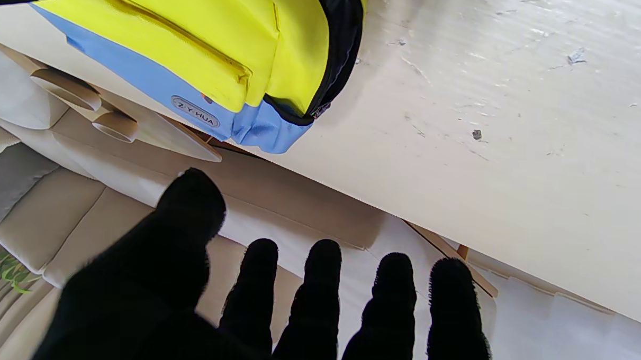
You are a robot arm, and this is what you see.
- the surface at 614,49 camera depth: 17.1 cm
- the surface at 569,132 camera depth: 23.2 cm
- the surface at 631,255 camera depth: 32.7 cm
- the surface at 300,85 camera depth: 27.1 cm
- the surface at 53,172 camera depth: 66.4 cm
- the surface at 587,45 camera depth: 17.7 cm
